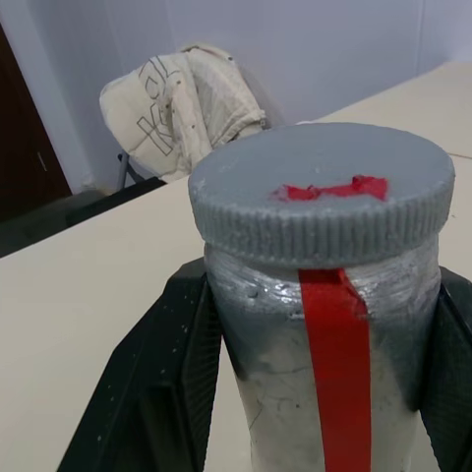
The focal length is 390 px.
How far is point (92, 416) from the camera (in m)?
0.06
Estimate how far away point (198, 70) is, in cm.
94.1
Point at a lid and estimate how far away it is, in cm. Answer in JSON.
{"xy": [323, 193], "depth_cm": 6.1}
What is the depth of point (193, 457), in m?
0.07
